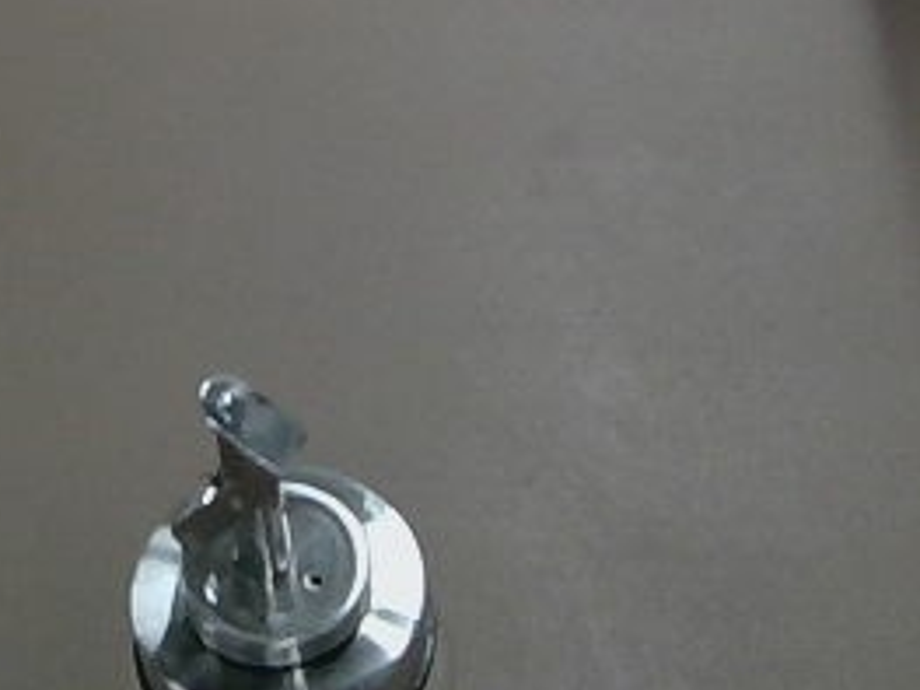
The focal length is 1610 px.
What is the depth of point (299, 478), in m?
0.28
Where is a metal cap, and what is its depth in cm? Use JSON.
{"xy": [285, 611], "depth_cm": 27.1}
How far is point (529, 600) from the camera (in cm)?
45.2
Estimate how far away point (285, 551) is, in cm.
27.2
